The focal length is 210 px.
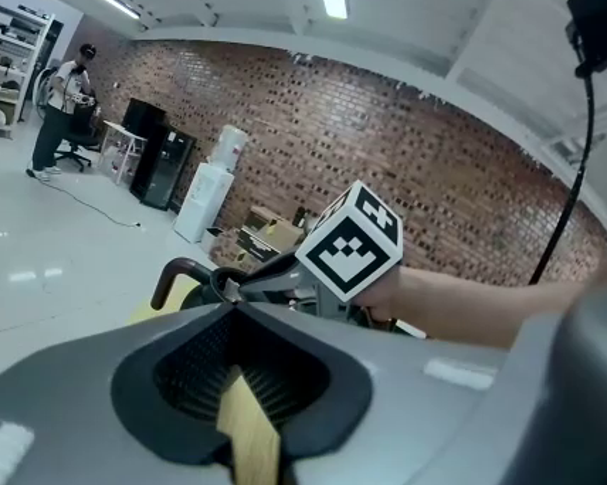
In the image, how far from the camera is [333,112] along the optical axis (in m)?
1.928

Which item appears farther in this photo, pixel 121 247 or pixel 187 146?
pixel 187 146

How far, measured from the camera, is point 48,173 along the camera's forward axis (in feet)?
3.967

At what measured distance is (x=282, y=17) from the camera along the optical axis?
1752 mm

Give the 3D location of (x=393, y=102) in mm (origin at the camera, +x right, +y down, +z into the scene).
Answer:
(941, -1281, 1821)

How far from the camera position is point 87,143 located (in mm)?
1677

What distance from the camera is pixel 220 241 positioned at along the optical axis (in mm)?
1955

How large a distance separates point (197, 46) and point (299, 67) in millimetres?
1693

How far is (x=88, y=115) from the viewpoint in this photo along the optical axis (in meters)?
1.591

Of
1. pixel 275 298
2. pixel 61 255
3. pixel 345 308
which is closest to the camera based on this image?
pixel 345 308

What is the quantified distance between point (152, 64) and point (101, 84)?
70.69 inches

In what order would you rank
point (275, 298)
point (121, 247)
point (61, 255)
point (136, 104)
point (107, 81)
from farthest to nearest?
point (107, 81), point (136, 104), point (121, 247), point (61, 255), point (275, 298)

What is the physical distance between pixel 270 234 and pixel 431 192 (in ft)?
5.027

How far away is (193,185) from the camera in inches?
74.50

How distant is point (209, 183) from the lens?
1.870 metres

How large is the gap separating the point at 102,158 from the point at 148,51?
7.207 feet

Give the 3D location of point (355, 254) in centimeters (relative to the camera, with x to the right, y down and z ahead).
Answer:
(4.3, 1.0, 18.4)

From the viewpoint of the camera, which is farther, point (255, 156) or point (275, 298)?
point (255, 156)

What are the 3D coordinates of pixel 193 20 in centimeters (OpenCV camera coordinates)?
(-146.9, -343.3, 192.6)

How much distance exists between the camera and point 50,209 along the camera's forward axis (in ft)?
3.226

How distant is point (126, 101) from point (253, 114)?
8.613 feet

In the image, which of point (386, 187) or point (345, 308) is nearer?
point (345, 308)

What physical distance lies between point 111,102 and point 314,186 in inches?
162.82
